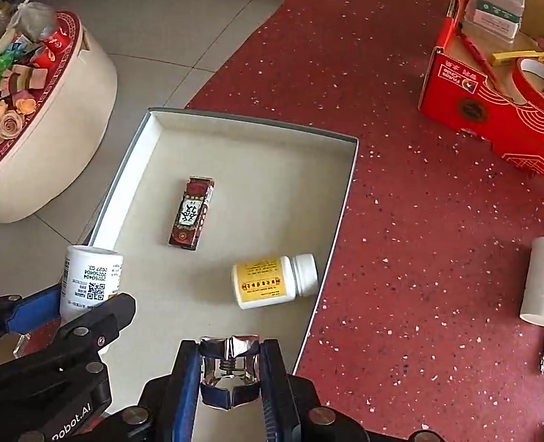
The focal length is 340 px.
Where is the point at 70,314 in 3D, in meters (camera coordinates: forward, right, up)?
(0.151, -0.103, -0.046)

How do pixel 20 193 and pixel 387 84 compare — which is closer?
pixel 387 84

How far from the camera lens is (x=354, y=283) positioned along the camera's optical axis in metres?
0.28

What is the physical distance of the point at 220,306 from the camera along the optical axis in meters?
0.28

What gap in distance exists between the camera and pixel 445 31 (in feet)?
0.78

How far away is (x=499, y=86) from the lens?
0.30 metres

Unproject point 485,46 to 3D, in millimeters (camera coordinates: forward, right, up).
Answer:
(325, 267, 220)

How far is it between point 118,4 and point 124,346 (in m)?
1.78

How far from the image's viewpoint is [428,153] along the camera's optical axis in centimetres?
30.2

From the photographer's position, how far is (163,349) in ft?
0.89

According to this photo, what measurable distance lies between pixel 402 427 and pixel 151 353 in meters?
0.23

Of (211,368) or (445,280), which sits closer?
(211,368)

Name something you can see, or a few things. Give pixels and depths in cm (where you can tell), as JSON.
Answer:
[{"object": "shiny metal clip", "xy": [229, 372], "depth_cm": 11.1}, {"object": "red table", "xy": [421, 271], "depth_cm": 26.9}, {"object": "white tube", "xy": [543, 280]}]

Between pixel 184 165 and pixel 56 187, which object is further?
pixel 56 187

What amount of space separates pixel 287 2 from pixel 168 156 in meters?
0.27

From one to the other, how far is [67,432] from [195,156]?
28.4 cm

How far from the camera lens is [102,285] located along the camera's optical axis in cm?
15.6

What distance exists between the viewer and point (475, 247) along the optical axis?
0.876 ft
